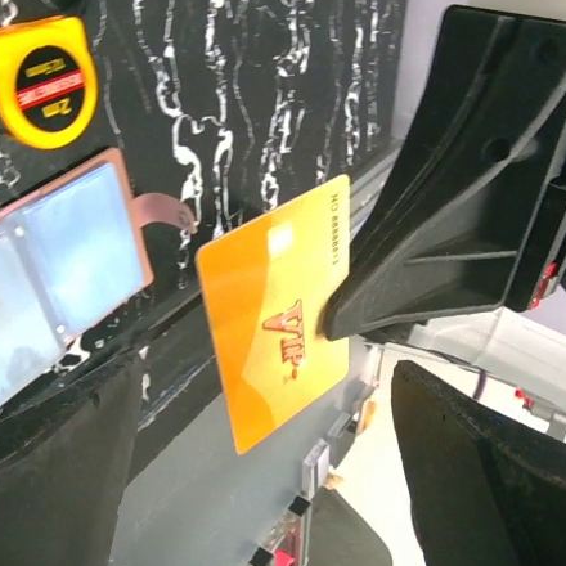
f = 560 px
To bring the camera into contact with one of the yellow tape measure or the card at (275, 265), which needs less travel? the card
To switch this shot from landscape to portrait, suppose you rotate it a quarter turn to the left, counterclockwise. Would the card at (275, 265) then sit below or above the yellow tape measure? above
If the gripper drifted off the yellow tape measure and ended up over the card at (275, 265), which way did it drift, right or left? right
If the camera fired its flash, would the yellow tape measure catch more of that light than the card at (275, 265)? no
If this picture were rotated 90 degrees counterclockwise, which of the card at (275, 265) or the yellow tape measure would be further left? the yellow tape measure
